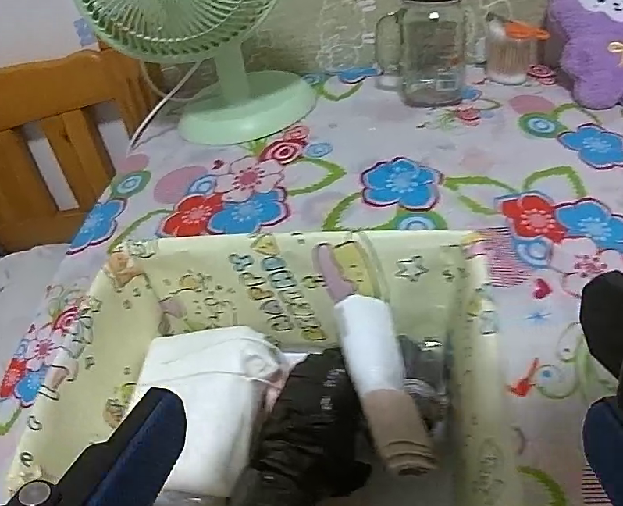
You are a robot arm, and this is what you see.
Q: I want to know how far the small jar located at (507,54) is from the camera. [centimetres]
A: Looks like 52.4cm.
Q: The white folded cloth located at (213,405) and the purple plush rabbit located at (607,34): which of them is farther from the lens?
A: Farther: the purple plush rabbit
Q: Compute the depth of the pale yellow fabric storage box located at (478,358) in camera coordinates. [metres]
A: It's roughly 0.173m from the lens.
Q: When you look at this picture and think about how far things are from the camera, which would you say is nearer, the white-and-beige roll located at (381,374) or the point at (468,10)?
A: It looks like the white-and-beige roll located at (381,374) is nearer.
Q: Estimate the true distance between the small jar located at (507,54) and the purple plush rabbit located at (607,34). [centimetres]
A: They're about 13.1cm apart.
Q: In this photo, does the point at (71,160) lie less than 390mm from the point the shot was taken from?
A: no
